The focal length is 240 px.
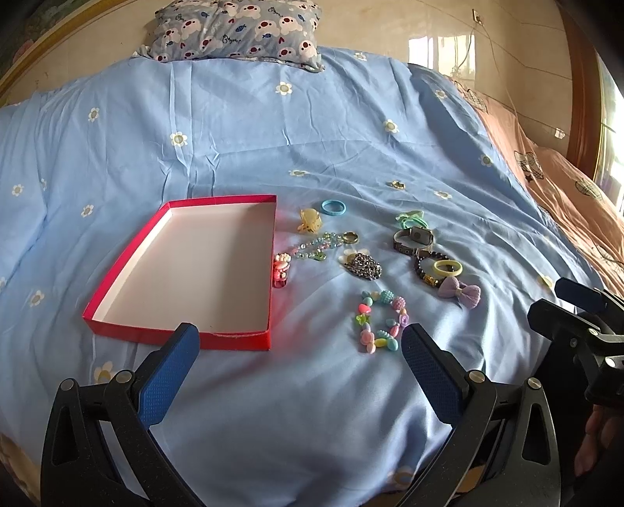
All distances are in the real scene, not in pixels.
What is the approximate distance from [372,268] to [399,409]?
17.4cm

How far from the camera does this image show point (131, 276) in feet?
0.895

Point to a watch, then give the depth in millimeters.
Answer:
(413, 238), 332 millimeters

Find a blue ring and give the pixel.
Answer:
(332, 208)

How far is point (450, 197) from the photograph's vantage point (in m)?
0.452

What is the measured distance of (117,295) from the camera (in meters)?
0.242

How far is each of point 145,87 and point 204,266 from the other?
22.82 inches

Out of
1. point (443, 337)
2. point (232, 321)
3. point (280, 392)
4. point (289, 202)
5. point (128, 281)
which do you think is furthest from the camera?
point (289, 202)

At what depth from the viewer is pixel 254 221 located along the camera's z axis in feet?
1.248

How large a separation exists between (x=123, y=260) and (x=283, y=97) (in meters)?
0.576

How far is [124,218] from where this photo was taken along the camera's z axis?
429 millimetres

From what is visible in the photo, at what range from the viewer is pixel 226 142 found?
556 mm

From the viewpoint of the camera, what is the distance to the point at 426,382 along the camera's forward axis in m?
0.080

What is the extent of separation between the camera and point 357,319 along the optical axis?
0.695 ft

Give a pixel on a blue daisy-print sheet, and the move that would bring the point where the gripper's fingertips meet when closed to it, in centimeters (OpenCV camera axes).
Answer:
[273, 409], offset (-2.0, 7.7, 1.9)

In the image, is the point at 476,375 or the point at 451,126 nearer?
the point at 476,375

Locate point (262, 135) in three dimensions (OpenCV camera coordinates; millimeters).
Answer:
(-101, -317, 574)

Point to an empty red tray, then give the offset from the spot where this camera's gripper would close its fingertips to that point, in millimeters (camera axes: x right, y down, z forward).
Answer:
[195,266], offset (-137, -21, 162)

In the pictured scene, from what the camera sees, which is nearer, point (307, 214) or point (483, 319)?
point (483, 319)

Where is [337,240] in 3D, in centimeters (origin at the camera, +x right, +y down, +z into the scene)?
(5.1, -2.2, 33.7)

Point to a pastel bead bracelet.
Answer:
(379, 322)

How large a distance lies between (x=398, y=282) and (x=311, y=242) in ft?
0.432
